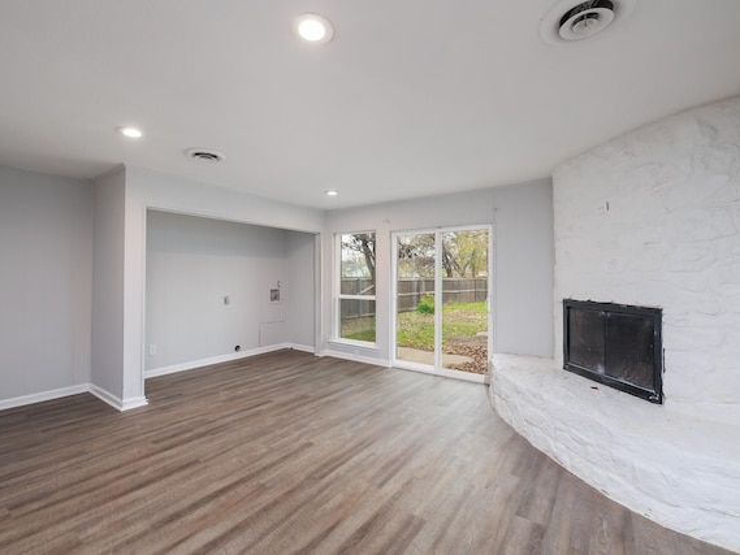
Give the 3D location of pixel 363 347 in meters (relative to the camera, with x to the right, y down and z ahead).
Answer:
(-0.13, 1.14, 5.46)

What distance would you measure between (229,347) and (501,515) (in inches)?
179

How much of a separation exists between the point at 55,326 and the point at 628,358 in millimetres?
5725

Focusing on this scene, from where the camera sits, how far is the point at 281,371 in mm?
4813

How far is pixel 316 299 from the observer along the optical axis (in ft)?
19.1

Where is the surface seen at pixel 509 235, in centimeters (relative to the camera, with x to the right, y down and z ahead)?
(171, -52, 428)

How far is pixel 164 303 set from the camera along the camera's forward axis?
4.54 m

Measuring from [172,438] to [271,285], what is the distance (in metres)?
3.50

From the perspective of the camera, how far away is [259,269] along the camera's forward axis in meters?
5.83

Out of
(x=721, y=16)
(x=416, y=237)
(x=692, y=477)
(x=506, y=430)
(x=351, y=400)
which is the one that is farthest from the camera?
(x=416, y=237)

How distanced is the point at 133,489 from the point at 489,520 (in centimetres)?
223

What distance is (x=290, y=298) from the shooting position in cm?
632

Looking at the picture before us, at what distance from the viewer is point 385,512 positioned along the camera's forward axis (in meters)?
2.00

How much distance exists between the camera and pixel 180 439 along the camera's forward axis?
9.04 ft

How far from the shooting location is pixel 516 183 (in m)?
4.22

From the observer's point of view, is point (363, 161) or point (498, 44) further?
point (363, 161)

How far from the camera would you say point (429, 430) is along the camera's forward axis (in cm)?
308

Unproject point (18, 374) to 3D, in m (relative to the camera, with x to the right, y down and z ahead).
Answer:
(-3.78, 1.05, 3.38)

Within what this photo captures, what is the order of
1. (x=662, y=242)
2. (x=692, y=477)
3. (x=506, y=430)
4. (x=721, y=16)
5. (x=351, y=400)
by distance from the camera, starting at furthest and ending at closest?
1. (x=351, y=400)
2. (x=506, y=430)
3. (x=662, y=242)
4. (x=692, y=477)
5. (x=721, y=16)

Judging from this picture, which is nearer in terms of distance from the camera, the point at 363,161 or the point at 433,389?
the point at 363,161

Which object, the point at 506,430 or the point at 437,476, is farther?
the point at 506,430

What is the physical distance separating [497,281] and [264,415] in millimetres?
3158

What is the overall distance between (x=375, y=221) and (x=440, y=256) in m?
1.20
